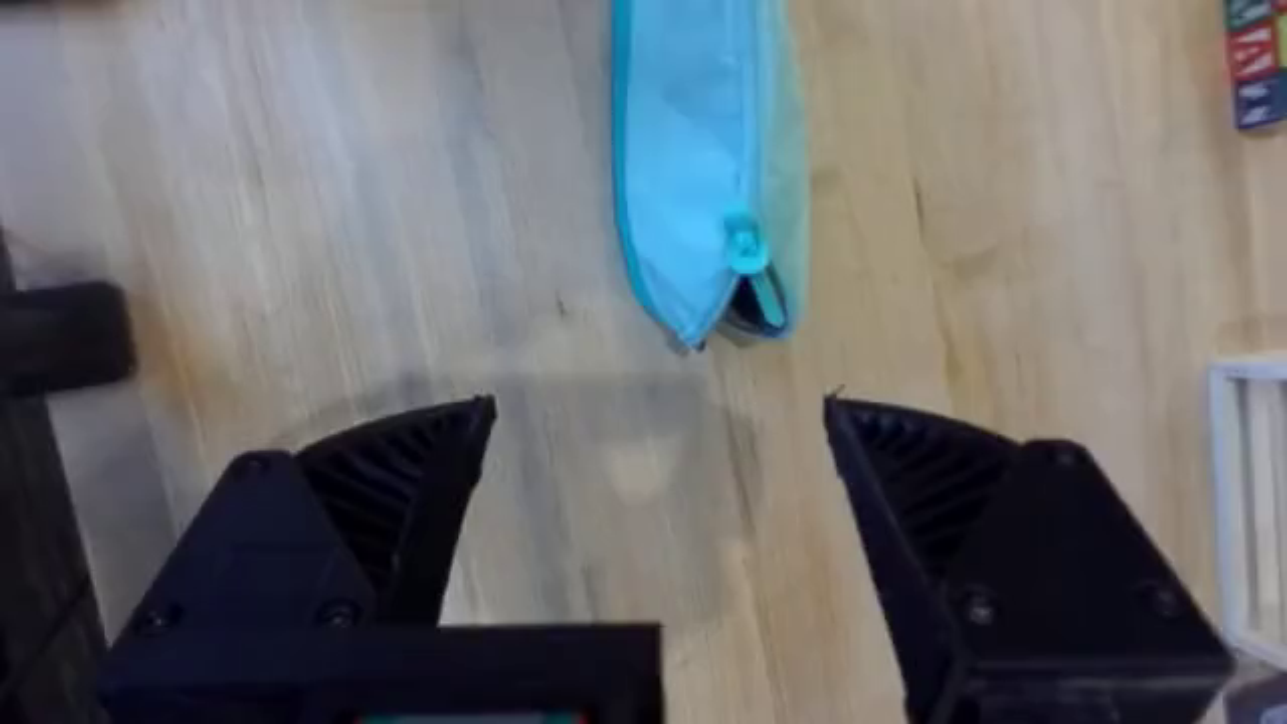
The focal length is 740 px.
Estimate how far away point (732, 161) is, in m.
0.31
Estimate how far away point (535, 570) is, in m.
0.39
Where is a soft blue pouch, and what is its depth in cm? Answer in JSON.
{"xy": [708, 111], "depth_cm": 31.7}
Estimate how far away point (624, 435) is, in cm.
39.2
